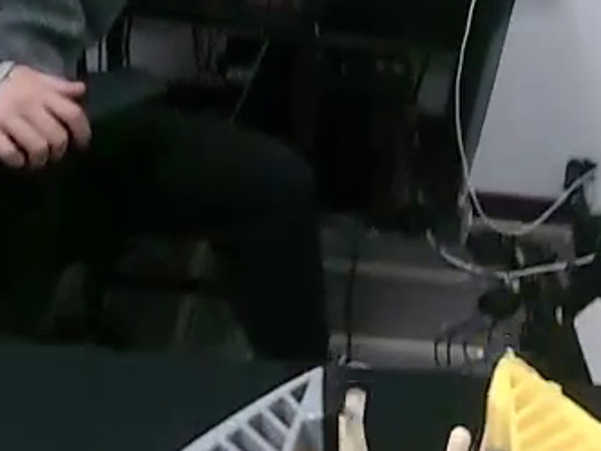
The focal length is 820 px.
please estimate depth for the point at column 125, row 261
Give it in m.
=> about 1.5 metres
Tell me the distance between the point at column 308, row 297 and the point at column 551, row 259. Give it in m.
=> about 0.6 metres
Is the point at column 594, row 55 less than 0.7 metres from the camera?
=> nope
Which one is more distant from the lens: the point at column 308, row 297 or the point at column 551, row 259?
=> the point at column 551, row 259
